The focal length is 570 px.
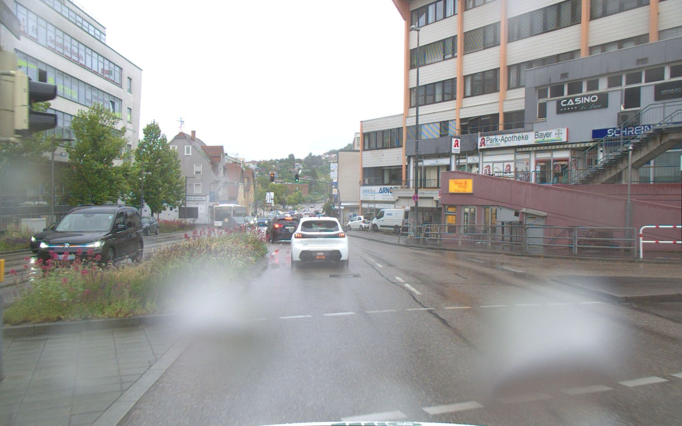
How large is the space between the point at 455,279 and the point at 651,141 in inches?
671

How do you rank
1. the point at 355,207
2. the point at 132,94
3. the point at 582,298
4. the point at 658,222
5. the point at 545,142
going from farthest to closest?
the point at 355,207 > the point at 132,94 > the point at 545,142 > the point at 658,222 > the point at 582,298

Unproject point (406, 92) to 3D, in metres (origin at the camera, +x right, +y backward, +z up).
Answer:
(6.10, -58.10, 11.33)

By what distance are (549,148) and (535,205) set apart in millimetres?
12917

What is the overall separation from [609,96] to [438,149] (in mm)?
14777

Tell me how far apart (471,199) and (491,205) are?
1.27 metres

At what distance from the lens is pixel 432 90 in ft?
196

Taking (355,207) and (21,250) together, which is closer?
(21,250)

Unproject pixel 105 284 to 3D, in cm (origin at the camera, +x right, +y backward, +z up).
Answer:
(-344, -817, -101)

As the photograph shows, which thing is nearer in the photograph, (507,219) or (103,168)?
(507,219)

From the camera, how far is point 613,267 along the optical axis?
55.9 ft

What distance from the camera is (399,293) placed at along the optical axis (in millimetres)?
11528

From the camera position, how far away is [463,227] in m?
29.8

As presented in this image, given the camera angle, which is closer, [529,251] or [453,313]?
[453,313]

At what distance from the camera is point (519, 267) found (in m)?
17.5

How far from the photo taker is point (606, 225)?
23183mm

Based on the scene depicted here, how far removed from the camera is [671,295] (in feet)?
35.2

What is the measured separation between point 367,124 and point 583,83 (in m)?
30.7

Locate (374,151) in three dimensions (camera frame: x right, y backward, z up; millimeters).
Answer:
(3029, -62605, 6106)

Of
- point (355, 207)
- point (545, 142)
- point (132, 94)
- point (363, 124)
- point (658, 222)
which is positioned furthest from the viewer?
point (355, 207)

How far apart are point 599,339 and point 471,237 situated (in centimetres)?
2235

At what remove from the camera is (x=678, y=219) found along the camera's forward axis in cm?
2087

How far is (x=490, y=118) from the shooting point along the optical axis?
4924cm
